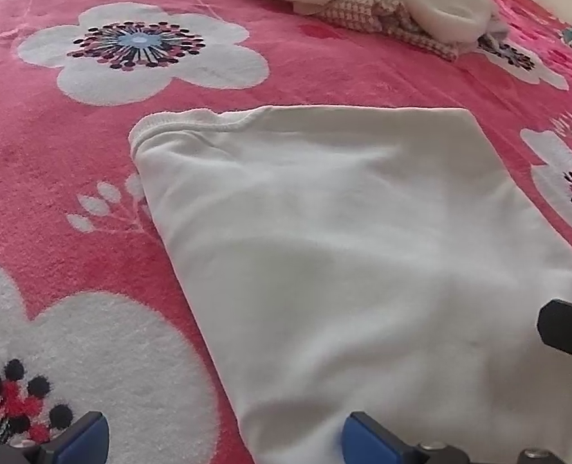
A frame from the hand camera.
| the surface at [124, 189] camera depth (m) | 0.276 |
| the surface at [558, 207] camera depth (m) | 0.396 |
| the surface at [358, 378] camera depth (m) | 0.171 |
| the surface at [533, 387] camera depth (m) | 0.198 |
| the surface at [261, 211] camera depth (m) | 0.225 |
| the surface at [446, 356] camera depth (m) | 0.187 |
